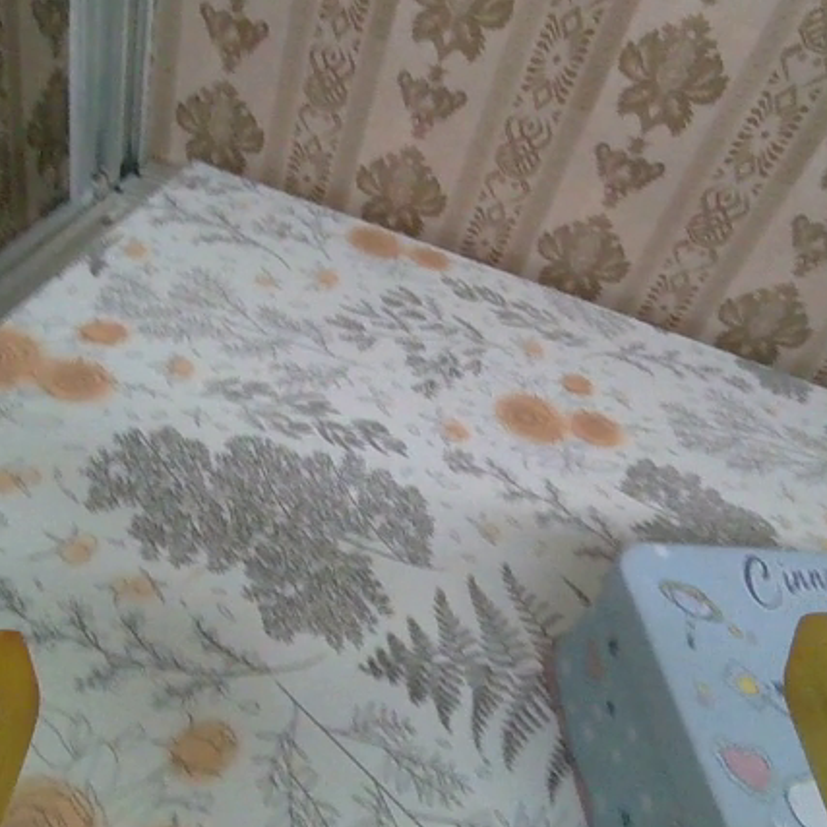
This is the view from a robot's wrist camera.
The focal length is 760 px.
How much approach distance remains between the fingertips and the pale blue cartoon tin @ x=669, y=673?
10.2 centimetres

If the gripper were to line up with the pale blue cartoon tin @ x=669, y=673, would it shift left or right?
right

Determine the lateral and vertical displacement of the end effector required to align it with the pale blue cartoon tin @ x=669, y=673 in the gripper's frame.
right by 8.4 centimetres, down by 11.1 centimetres

